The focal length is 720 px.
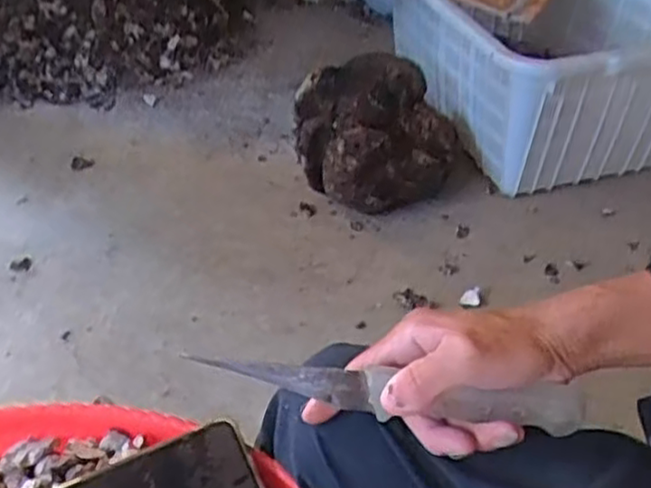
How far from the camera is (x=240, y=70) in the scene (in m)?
1.64

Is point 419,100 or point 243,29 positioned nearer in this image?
point 419,100

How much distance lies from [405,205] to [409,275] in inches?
5.51

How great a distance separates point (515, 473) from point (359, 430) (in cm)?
8.8

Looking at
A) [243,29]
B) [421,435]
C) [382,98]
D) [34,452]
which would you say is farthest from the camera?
[243,29]

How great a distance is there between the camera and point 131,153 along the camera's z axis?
53.61 inches

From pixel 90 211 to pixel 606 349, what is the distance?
99.7 centimetres

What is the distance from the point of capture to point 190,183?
1251 mm

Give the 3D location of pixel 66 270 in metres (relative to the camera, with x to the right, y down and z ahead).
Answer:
(-0.398, 0.041, 1.124)

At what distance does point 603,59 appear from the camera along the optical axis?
41.88 inches

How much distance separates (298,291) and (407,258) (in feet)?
0.59

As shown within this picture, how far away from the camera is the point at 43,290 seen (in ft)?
3.59

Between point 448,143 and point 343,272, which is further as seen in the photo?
point 448,143

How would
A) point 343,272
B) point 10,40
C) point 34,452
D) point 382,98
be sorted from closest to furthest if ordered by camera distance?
point 34,452 → point 343,272 → point 382,98 → point 10,40

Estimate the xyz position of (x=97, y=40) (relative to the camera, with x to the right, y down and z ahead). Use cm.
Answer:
(-49.0, -43.9, 156.5)

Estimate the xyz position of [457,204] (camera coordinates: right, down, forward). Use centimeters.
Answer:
(22.3, -6.7, 120.5)

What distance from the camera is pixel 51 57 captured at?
1549mm

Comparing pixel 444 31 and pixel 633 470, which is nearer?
pixel 633 470

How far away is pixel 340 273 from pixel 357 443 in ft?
2.26

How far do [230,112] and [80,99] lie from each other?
13.79 inches

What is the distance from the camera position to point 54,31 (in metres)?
1.56

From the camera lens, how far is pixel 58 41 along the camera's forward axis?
155.7 centimetres

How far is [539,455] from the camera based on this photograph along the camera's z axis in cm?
38.7
